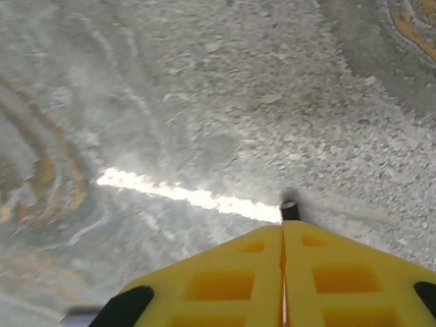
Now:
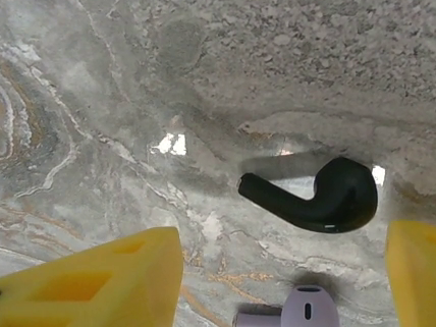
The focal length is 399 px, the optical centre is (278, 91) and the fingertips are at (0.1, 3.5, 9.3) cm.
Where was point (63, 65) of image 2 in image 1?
[119, 151]
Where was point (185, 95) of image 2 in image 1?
[214, 184]
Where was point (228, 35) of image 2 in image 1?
[257, 148]
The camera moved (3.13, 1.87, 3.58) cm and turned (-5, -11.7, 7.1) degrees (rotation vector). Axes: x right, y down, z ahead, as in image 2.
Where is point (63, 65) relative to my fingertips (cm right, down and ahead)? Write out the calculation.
Same point in image 1: (119, 151)
Lens distortion: small
Without the rotation = (119, 151) rotated by (5, 11.7, -7.1) degrees = (214, 126)
Shift in x = 214 − 63 = 151 px
Pixels from centre = 214 − 278 = -64 px
Depth = (focal length × move right − pixels from centre × move ahead) / shift = (399 × 3.13 − (-64) × 3.58) / 151 = (1248.87 − (-229.12)) / 151 = 1477.99 / 151 = 9.8 cm
Right of the camera = (x − centre x) × depth / focal length = (63 − 278) × 9.8 / 399 = -5.3 cm
Down from the camera = (y − centre y) × depth / focal length = (65 − 91) × 9.8 / 399 = -0.6 cm
From the fingertips = (right, down, depth) − fingertips = (-5.3, -0.6, 9.8) − (0.1, 3.5, 9.3) = (-5.4, -4.1, 0.5) cm
Is that point where the fingertips would close? no
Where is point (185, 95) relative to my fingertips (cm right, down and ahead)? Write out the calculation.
Same point in image 1: (214, 184)
Lens distortion: small
Without the rotation = (214, 184) rotated by (5, 11.7, -7.1) degrees = (306, 149)
Shift in x = 306 − 185 = 121 px
Pixels from centre = 306 − 278 = 28 px
Depth = (focal length × move right − pixels from centre × move ahead) / shift = (399 × 3.13 − 28 × 3.58) / 121 = (1248.87 − 100.24) / 121 = 1148.63 / 121 = 9.5 cm
Right of the camera = (x − centre x) × depth / focal length = (185 − 278) × 9.5 / 399 = -2.2 cm
Down from the camera = (y − centre y) × depth / focal length = (95 − 91) × 9.5 / 399 = 0.1 cm
From the fingertips = (right, down, depth) − fingertips = (-2.2, 0.1, 9.5) − (0.1, 3.5, 9.3) = (-2.3, -3.4, 0.2) cm
Is that point where the fingertips would close? no
